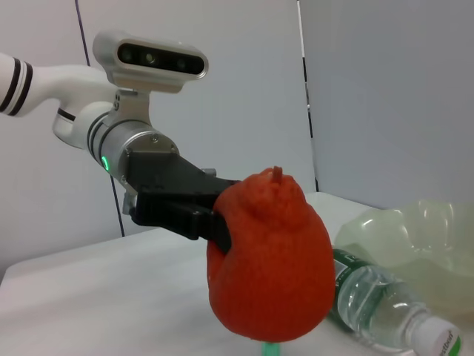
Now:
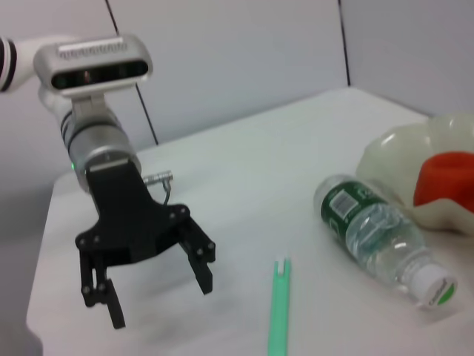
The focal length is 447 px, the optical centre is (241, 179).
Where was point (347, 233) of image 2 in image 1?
[340, 299]
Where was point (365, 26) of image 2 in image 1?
[334, 137]
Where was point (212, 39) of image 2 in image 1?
[192, 138]
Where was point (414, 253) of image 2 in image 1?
[412, 311]
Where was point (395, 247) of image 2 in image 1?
[394, 307]
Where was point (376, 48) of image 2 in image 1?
[344, 156]
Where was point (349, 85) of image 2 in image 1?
[318, 191]
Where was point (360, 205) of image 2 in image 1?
[349, 268]
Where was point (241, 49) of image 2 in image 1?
[219, 149]
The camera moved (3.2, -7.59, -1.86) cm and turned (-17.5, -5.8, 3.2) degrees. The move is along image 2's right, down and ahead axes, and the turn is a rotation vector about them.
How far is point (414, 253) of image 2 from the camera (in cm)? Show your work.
In image 1: (412, 311)
Lens distortion: small
With the camera's turn undone = (412, 311) rotated by (17.5, 5.8, -3.2) degrees = (462, 162)
Shift in y = 162 - 253 = -91 px
Pixels from centre = 162 - 179 = -17 px
Depth = (focal length * move down - pixels from centre * move ahead) / shift = (447 * (-7.59) - (-17) * (-1.86)) / (-91) = (-3392.73 - 31.62) / (-91) = -3424.35 / (-91) = 37.6 cm
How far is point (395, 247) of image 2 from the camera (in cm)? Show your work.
In image 1: (394, 307)
Lens distortion: small
With the camera's turn undone = (394, 307) rotated by (17.5, 5.8, -3.2) degrees = (443, 159)
Shift in y = 159 - 247 = -88 px
Pixels from centre = 159 - 179 = -20 px
Depth = (focal length * move down - pixels from centre * move ahead) / shift = (447 * (-7.59) - (-20) * (-1.86)) / (-88) = (-3392.73 - 37.2) / (-88) = -3429.93 / (-88) = 39.0 cm
